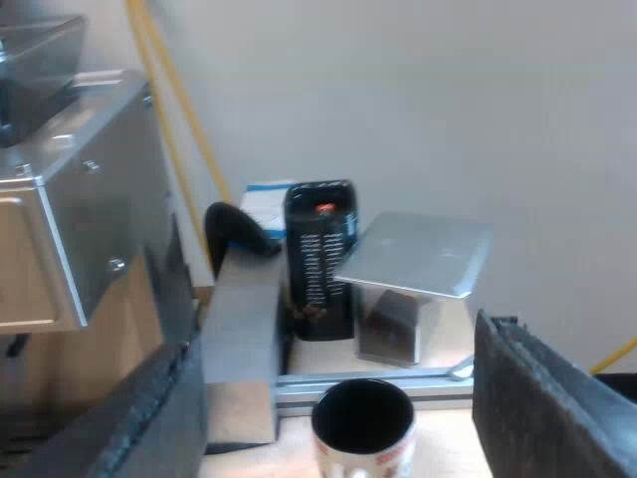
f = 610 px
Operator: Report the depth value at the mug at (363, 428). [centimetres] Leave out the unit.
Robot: 51.5
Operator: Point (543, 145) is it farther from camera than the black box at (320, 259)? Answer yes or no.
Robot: yes
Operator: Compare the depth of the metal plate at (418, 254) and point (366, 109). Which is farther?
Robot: point (366, 109)
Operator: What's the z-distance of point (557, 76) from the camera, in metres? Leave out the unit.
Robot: 1.010
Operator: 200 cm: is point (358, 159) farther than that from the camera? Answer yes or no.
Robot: no
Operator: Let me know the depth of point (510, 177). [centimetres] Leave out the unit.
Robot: 109.6
